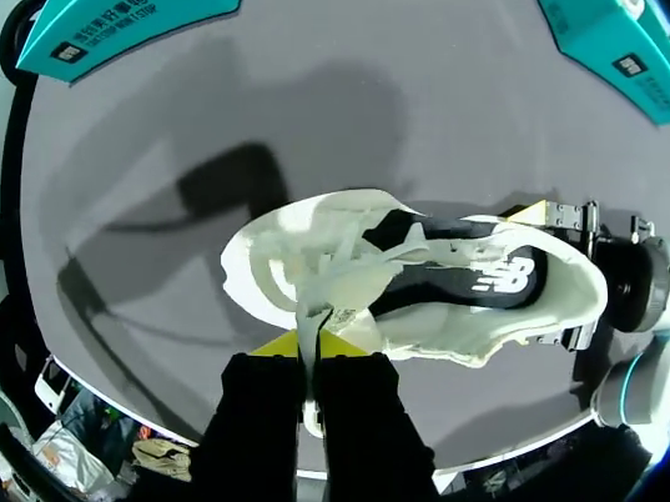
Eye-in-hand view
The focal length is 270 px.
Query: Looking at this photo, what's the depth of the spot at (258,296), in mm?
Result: 193 millimeters
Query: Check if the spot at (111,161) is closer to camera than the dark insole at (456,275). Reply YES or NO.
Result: NO
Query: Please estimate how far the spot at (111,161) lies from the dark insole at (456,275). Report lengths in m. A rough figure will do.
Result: 0.40 meters
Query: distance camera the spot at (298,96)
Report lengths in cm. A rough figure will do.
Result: 21 centimeters
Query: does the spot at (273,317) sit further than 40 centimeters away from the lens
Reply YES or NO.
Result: NO
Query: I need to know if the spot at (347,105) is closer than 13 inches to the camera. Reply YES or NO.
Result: YES
